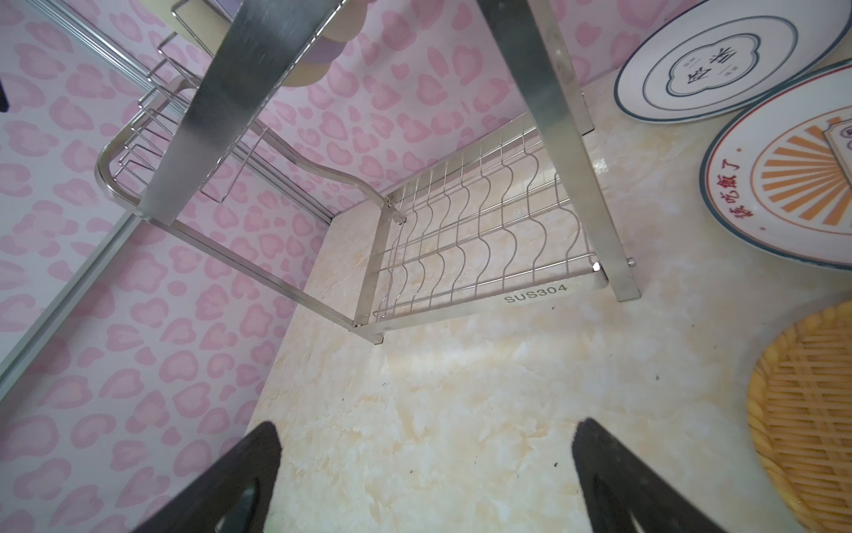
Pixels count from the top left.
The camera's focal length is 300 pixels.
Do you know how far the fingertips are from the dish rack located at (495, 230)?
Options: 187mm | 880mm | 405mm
405mm
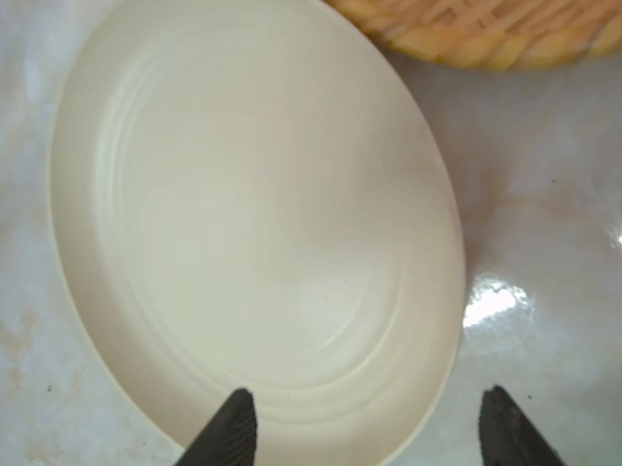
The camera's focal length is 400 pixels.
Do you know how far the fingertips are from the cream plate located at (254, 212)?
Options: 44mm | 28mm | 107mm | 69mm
107mm
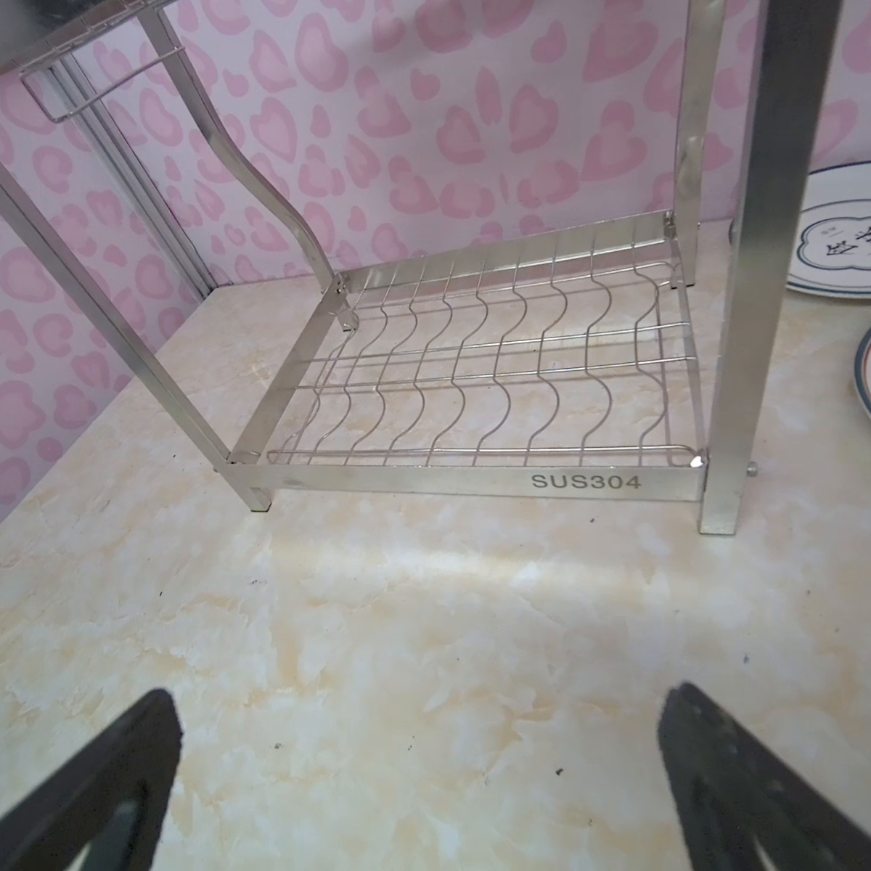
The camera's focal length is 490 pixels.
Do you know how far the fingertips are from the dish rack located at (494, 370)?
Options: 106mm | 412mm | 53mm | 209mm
412mm
